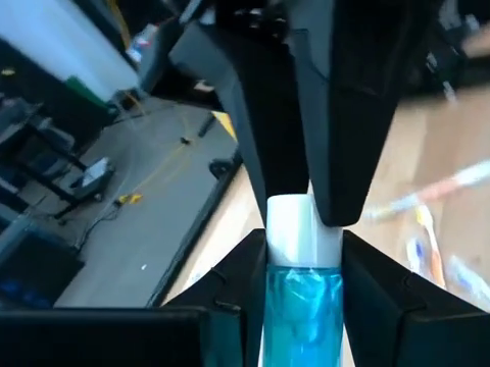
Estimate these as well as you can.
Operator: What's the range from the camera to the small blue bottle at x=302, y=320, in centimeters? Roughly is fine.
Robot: About 9 cm.
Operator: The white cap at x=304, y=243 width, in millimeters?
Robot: About 22 mm.
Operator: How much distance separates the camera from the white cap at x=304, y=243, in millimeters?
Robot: About 93 mm.
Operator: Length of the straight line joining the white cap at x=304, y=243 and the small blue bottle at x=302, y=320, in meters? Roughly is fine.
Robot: About 0.02 m.
